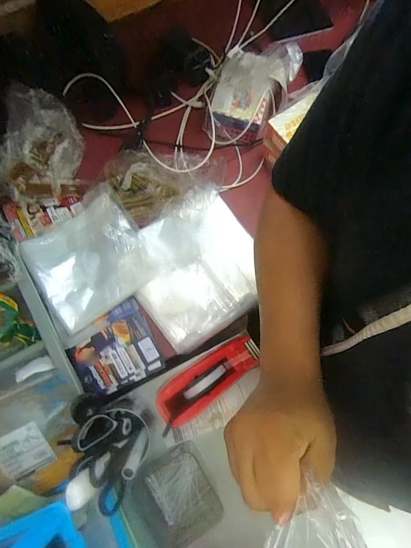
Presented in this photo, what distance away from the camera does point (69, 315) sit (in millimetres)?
537

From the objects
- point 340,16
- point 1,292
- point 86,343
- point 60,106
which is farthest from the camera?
point 340,16

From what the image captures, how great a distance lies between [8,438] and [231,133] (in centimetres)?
67.5

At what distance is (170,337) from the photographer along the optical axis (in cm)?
53.9

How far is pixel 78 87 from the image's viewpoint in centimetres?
63.8

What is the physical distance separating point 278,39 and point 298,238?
71.3cm

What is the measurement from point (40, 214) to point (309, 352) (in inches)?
22.58

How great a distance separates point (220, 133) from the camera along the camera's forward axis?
682mm

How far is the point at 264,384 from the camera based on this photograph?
251mm

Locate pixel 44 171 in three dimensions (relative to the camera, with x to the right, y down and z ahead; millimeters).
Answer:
(-321, -201, 602)

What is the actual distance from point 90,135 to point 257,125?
0.355 meters

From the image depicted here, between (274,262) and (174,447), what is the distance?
1.310ft

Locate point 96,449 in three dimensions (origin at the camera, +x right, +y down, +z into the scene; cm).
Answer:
(-15.1, 24.4, 39.1)

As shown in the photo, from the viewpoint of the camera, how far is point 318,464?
7.79 inches

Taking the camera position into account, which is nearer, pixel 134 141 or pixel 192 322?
pixel 192 322

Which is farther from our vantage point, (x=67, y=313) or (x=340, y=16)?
(x=340, y=16)

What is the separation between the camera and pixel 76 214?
601 millimetres

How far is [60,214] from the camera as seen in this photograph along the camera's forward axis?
1.983ft

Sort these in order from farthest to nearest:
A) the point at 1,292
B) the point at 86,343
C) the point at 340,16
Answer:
the point at 340,16 > the point at 86,343 > the point at 1,292

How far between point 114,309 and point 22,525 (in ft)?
1.063

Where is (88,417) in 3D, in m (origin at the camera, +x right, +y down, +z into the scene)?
(-0.160, 0.197, 0.390)

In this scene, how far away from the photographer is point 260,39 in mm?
770
